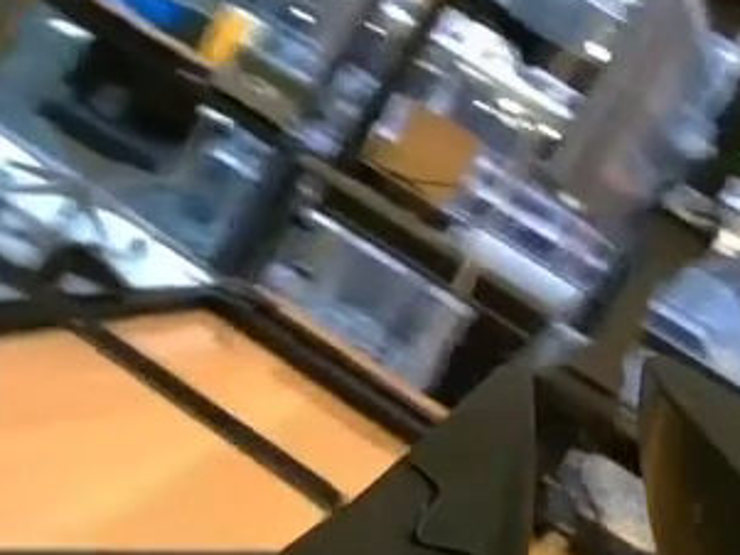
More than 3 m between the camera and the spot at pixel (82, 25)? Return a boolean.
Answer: false
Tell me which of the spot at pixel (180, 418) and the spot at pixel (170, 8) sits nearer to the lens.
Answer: Looks like the spot at pixel (180, 418).
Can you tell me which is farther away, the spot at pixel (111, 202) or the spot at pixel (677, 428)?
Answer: It's the spot at pixel (111, 202).
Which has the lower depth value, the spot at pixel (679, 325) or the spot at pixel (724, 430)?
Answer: Closer: the spot at pixel (724, 430)
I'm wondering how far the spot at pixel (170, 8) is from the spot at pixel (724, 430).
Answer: 2.60 m
